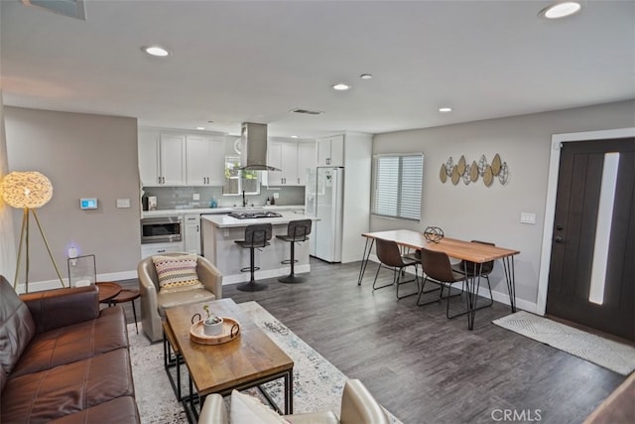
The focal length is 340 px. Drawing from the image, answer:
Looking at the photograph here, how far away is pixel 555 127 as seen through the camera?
13.0 feet

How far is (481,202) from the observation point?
4.79 meters

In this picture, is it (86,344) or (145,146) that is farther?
(145,146)

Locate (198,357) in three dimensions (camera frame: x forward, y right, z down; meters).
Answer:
(2.09, -0.73, 0.89)

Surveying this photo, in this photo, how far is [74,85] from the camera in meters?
3.21

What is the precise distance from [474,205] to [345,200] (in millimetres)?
2273

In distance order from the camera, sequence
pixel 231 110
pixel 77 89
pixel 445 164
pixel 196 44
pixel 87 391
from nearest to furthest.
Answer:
pixel 87 391, pixel 196 44, pixel 77 89, pixel 231 110, pixel 445 164

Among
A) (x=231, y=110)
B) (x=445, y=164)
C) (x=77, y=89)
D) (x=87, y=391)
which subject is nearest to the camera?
(x=87, y=391)

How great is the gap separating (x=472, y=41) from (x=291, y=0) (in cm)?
113

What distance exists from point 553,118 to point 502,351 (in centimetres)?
270

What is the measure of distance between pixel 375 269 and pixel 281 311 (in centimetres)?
248

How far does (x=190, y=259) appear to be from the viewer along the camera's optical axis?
3.78 m

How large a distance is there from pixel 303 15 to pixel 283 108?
2464 mm

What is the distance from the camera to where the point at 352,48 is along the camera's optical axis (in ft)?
7.03

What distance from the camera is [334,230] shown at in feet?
21.2

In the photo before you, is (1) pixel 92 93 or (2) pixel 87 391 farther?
(1) pixel 92 93

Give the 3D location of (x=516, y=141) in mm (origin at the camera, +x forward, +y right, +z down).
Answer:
(4332, 2527, -895)

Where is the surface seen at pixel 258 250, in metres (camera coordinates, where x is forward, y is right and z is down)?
(5.39, -0.93, 0.61)

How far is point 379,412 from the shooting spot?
57.2 inches

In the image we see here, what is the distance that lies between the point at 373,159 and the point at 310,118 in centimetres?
215

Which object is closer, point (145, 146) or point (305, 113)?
point (305, 113)

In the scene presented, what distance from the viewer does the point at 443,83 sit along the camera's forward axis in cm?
293

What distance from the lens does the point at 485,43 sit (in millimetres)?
2037
